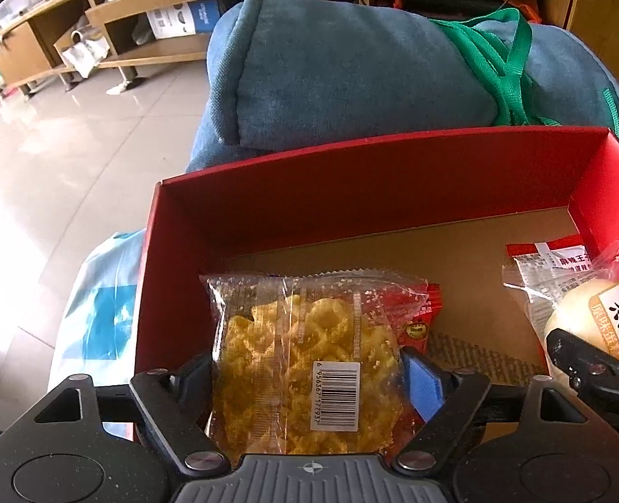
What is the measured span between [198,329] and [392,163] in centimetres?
13.3

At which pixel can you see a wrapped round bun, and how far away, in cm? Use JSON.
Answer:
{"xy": [603, 312], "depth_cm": 12.2}

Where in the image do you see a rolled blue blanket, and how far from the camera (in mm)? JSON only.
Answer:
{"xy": [338, 66], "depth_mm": 191}

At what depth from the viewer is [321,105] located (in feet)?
0.611

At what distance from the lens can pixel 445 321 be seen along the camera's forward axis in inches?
7.29

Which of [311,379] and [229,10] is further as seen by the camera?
[229,10]

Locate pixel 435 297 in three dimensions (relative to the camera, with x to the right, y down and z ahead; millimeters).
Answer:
(64, 23, 175)

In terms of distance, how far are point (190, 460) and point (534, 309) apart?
0.184 meters

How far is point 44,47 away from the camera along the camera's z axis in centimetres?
83.0

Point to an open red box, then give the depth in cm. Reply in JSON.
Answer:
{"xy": [362, 150], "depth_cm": 17.4}

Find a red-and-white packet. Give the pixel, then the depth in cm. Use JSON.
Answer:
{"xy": [550, 259], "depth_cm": 18.5}

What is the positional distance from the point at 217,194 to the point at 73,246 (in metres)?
0.601

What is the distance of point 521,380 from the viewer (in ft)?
0.525

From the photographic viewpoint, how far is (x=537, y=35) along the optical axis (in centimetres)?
24.4

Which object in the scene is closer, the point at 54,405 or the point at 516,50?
the point at 54,405

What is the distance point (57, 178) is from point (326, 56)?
0.867 m

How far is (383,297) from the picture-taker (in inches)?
5.44

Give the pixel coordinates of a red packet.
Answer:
[424,315]

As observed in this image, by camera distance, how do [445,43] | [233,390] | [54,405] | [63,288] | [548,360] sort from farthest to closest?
[63,288] > [445,43] > [548,360] > [233,390] > [54,405]

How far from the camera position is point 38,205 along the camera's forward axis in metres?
0.712

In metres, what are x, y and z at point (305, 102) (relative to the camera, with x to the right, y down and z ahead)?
(-0.002, -0.082, 0.186)

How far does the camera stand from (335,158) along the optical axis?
0.177 metres
